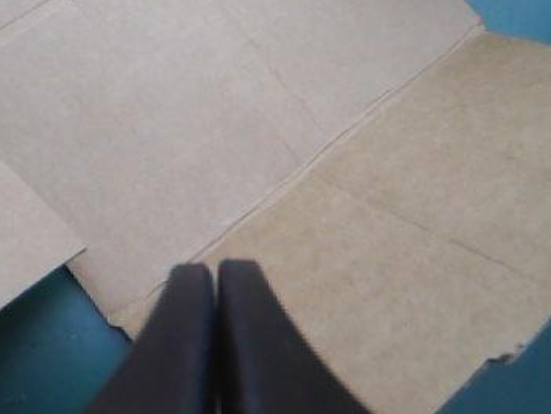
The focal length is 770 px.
**Question:** How distant is the surface at (130, 399) from the surface at (384, 57), in mm?
**Answer:** About 233 millimeters, straight-line.

**Question:** How distant is the surface at (191, 255) from the surface at (78, 231), in mm?
**Answer:** Roughly 39 millimeters.

**Question:** Need to know how much deeper the surface at (78, 231) is than the surface at (130, 399). Use mm.
**Answer:** The gap is 179 millimeters.

**Question:** Give the 3D distance separating the surface at (149, 194) and the surface at (415, 42). Use mm.
**Answer:** My estimate is 118 millimeters.

**Question:** How far from the camera would you say the surface at (384, 57) is, in mm?
**Answer:** The camera is 294 millimeters from the surface at (384, 57).

**Question:** How far away from the viewer does the surface at (149, 194) sit, in mm?
**Answer:** Maybe 267 millimeters.

**Question:** What's the z-distance of the surface at (414, 97) from the camera, in mm?
**Answer:** Depth: 292 millimeters.

**Question:** Please report the distance between the lens and the surface at (415, 42). Use mm.
**Answer:** Somewhere near 297 millimeters.

